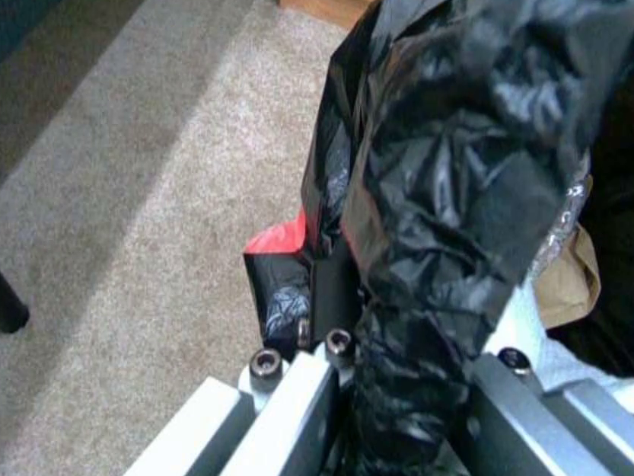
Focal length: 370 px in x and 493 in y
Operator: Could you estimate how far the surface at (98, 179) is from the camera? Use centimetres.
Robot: Looks like 49.4 cm.
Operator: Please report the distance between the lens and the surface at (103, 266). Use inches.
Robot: Roughly 17.3 in from the viewpoint.
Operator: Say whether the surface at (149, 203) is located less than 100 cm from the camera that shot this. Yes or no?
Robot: Yes
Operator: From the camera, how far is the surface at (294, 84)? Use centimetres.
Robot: About 64.8 cm.
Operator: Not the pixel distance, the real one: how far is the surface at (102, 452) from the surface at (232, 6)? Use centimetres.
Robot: Roughly 60.5 cm in a straight line.
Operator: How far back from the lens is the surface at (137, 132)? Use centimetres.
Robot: The camera is 54.0 cm from the surface at (137, 132).
